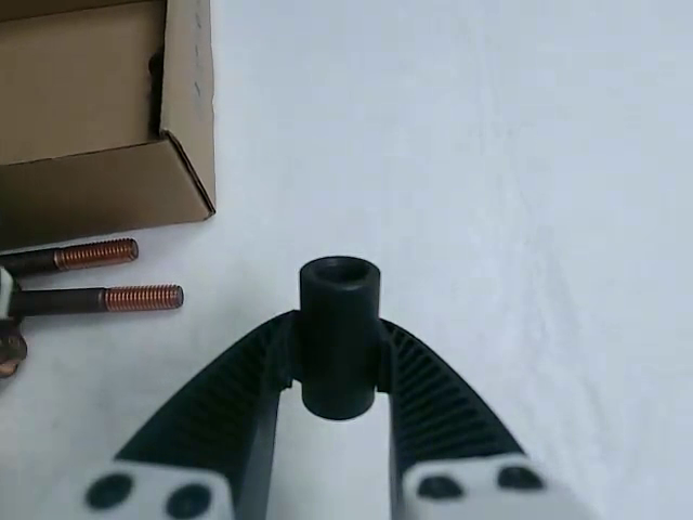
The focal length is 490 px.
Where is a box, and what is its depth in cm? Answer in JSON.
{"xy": [97, 108], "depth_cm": 23.0}
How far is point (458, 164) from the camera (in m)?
0.208
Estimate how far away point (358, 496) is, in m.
0.159
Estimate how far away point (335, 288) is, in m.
0.110
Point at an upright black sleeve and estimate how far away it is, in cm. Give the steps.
Pixel: (337, 336)
Opposite edges: (336, 420), (345, 256)
Apparent size = √((345 − 336)² + (420 − 256)²) = 164 px
Real size ≈ 4.1 cm
Distance = focal length × real size / apparent size = 490 × 4.1 / 164 = 12.2 cm
